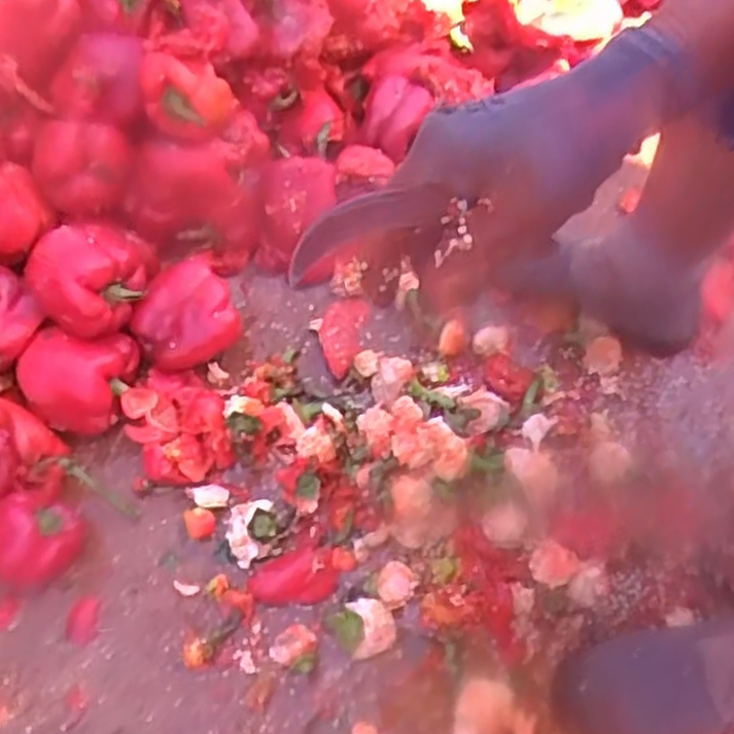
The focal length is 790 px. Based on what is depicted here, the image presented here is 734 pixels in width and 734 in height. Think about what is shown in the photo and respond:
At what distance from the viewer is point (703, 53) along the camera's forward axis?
1.091ft

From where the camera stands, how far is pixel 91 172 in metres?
0.741

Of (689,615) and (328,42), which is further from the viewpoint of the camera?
(328,42)

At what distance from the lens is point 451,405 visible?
78.3 centimetres

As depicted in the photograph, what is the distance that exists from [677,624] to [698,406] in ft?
0.719

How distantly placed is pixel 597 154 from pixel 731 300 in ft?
1.853

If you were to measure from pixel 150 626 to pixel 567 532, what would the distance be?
0.388 metres

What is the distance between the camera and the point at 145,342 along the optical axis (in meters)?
0.788

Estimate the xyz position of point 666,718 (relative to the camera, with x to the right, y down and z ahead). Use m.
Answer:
(0.229, 0.269, 0.595)

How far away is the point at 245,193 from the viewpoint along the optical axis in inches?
31.39

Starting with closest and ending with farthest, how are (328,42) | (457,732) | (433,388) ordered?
(457,732) → (433,388) → (328,42)

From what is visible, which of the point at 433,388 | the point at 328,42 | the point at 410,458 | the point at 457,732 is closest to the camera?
the point at 457,732

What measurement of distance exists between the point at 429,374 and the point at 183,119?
1.089ft

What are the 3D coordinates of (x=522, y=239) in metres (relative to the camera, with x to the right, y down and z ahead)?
(0.069, -0.056, 0.353)

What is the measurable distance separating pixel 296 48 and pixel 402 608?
57.6cm

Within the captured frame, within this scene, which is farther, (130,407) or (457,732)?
(130,407)

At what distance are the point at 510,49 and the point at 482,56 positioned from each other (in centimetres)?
3.3

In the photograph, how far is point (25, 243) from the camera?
0.780m

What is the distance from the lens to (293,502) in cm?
72.6

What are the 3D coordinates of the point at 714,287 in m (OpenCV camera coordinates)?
(0.366, -0.083, 0.835)

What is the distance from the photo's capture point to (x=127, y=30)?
793 mm

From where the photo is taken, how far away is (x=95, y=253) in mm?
707
